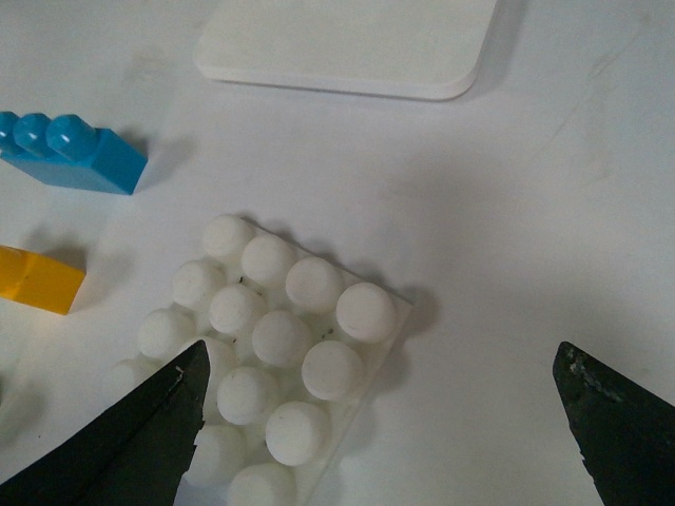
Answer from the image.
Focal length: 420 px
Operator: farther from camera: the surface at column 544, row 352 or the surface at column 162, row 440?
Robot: the surface at column 544, row 352
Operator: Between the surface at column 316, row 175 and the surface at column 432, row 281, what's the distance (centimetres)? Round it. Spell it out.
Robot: ten centimetres
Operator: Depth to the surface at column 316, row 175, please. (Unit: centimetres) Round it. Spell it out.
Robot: twenty-six centimetres
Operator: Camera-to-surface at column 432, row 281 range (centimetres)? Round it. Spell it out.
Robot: twenty-two centimetres
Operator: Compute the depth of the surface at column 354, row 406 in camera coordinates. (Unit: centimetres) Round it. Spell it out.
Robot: nineteen centimetres
